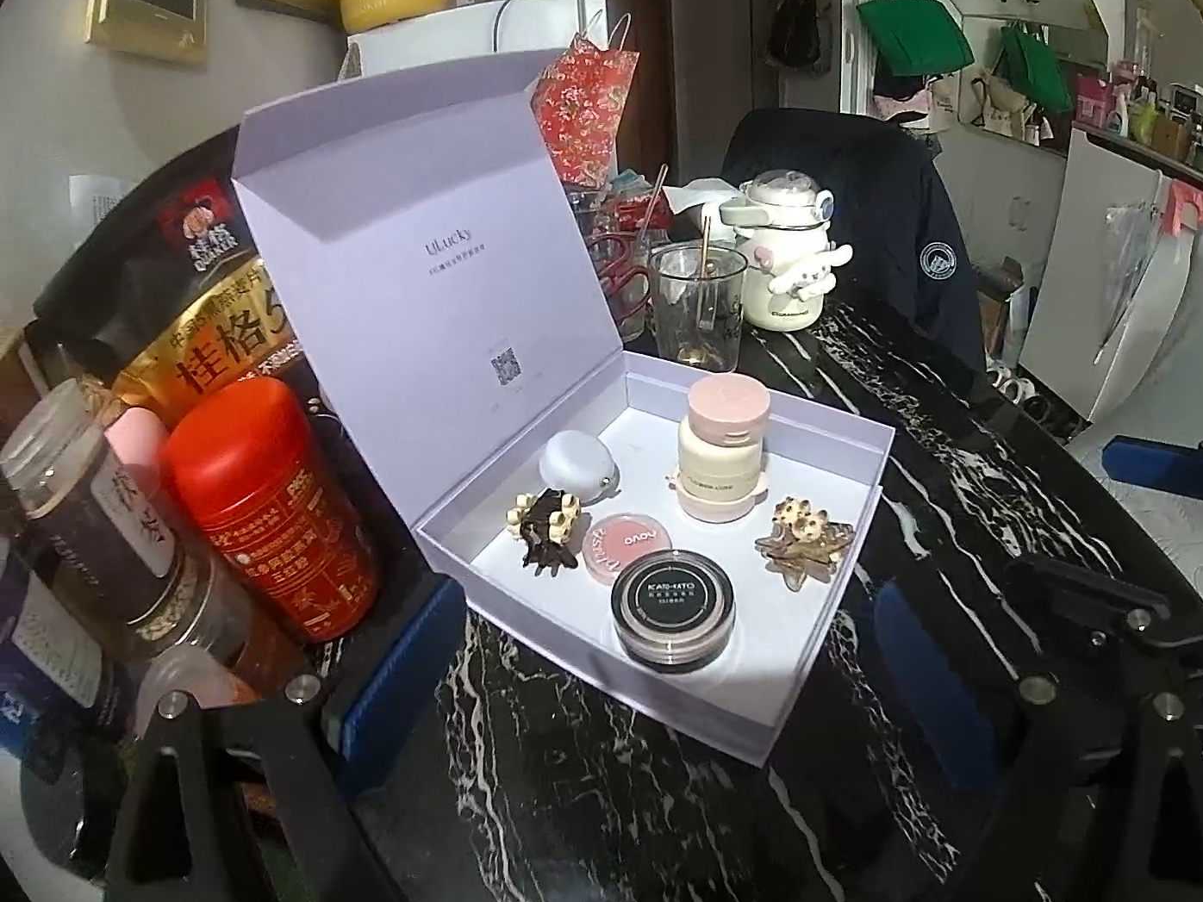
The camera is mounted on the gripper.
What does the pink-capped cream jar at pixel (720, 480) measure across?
5.1 centimetres, roughly.
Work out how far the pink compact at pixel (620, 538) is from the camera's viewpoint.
Somewhere near 33.2 centimetres.
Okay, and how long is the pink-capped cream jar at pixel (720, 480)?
I'd put the pink-capped cream jar at pixel (720, 480) at 9.7 centimetres.
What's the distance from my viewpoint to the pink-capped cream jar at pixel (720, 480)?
The pink-capped cream jar at pixel (720, 480) sits about 32.5 centimetres away.
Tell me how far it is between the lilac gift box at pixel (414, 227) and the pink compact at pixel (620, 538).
roughly 23.1 centimetres
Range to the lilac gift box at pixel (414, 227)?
Close to 27.1 centimetres.
